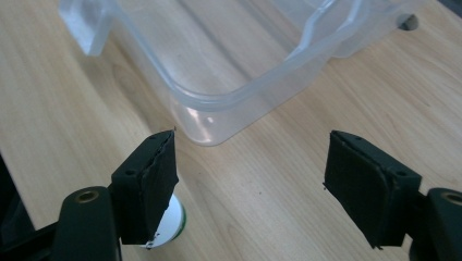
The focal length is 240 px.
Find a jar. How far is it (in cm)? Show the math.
Pixel: (169, 221)
Opposite edges: (155, 247), (181, 206)
Size in the image = √((181 - 155)² + (247 - 206)²) = 49 px
True size ≈ 3.1 cm
Distance = focal length · true size / size in the image = 240 · 3.1 / 49 = 15.2 cm
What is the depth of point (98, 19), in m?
0.192
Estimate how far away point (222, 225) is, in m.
0.213
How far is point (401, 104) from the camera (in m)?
0.286
